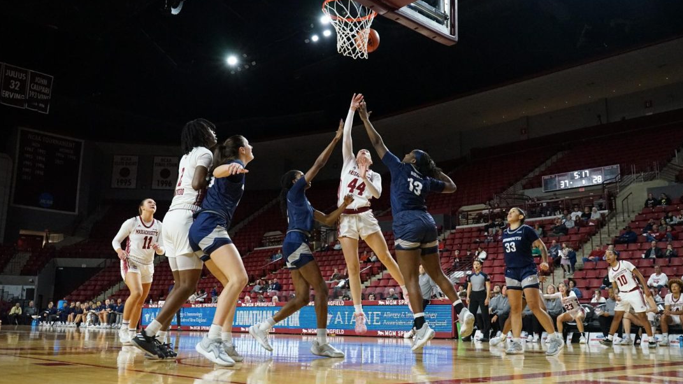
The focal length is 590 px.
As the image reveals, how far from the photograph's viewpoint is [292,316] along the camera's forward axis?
15.2 meters

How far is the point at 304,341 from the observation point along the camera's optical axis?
10307 mm

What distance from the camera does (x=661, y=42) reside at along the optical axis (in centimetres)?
2004

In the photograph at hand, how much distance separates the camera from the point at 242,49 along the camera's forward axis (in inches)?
1027

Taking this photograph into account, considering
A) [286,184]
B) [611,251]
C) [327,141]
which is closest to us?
[286,184]

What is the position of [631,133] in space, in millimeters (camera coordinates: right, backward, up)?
(12335, -25211, 2496)

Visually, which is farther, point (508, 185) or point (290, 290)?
point (508, 185)

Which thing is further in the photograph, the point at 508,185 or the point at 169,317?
the point at 508,185

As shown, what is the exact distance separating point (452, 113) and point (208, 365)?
79.6ft

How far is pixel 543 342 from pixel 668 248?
5.01 meters

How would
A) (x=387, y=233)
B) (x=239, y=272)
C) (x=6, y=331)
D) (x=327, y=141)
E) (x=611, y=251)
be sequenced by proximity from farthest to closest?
(x=327, y=141) → (x=387, y=233) → (x=6, y=331) → (x=611, y=251) → (x=239, y=272)

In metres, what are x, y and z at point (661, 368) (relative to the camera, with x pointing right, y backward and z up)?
(2.79, -5.19, -1.54)

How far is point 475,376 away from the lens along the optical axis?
4.17 meters

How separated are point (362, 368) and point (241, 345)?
14.1 feet

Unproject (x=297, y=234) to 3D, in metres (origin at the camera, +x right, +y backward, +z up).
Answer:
(-0.47, -6.36, -0.46)

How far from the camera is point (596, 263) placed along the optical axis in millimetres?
15489

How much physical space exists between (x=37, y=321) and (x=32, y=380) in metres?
24.9

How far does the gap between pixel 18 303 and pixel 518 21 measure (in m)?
24.8

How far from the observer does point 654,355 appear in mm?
7501

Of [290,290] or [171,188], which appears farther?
[171,188]

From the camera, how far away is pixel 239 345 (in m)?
8.61

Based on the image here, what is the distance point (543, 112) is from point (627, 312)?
19341mm

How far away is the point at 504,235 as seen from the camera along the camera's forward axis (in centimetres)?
764
